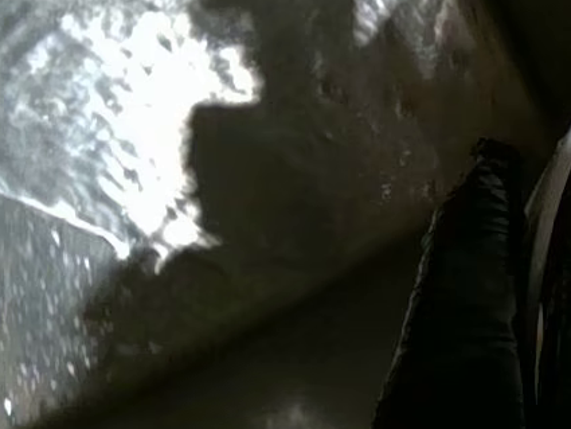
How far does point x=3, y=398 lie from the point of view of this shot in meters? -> 0.432 m
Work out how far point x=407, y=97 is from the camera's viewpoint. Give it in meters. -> 0.425 m
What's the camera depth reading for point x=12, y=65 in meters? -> 0.423 m
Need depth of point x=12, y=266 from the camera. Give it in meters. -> 0.428 m
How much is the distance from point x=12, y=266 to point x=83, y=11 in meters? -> 0.121 m
